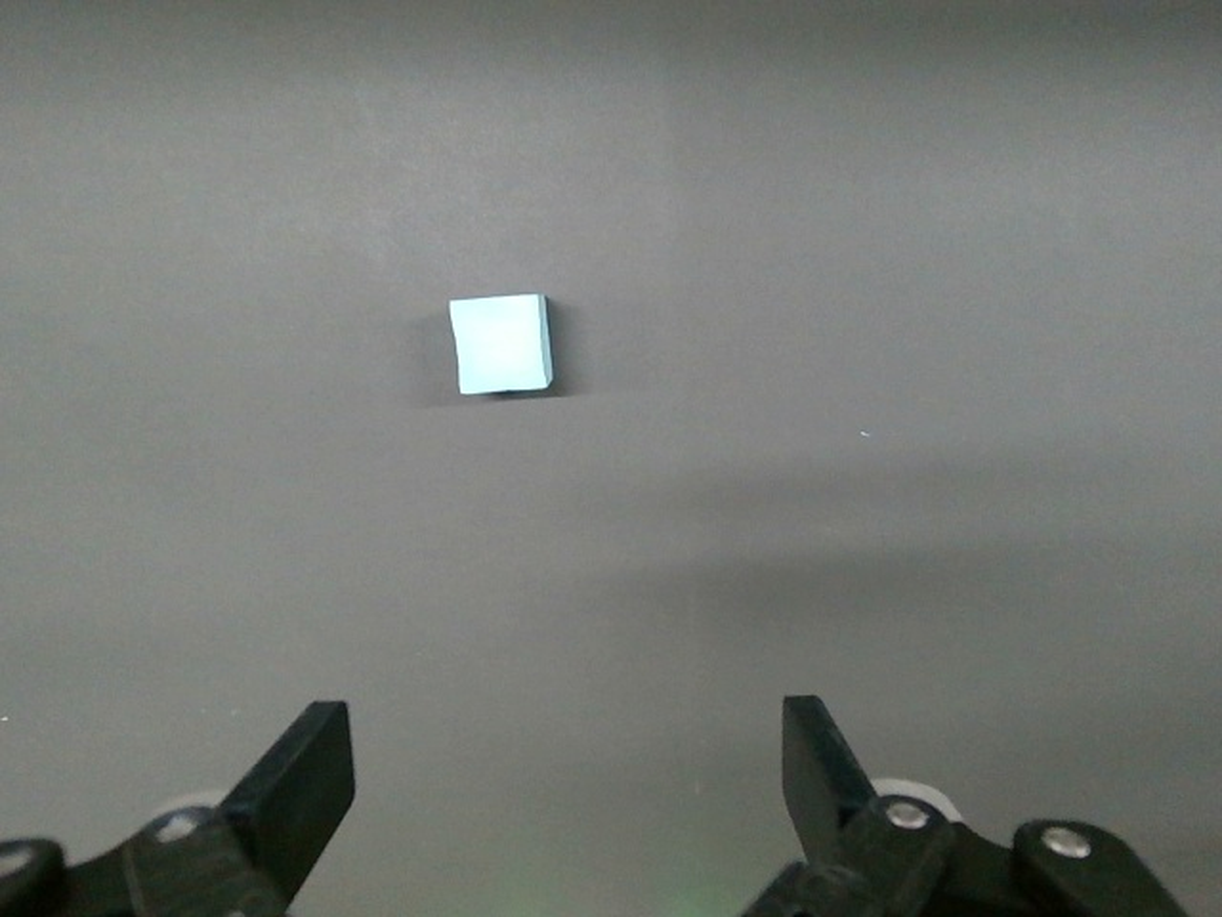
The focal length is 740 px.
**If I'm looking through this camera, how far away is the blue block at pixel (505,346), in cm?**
That's 48.3 centimeters.

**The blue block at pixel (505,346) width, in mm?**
About 62 millimeters.

